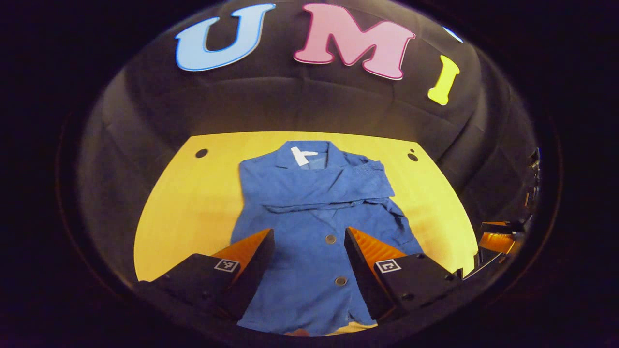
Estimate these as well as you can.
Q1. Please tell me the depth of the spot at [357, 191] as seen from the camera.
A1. Looks like 375mm.

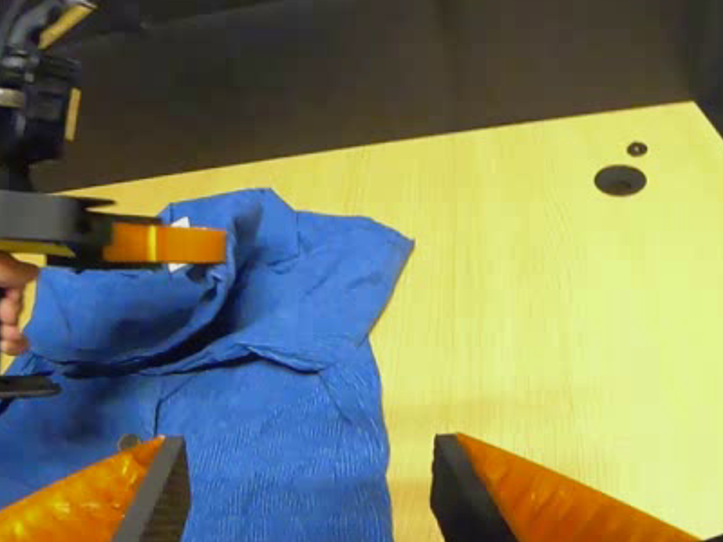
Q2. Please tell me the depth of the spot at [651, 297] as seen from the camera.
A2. Looks like 440mm.

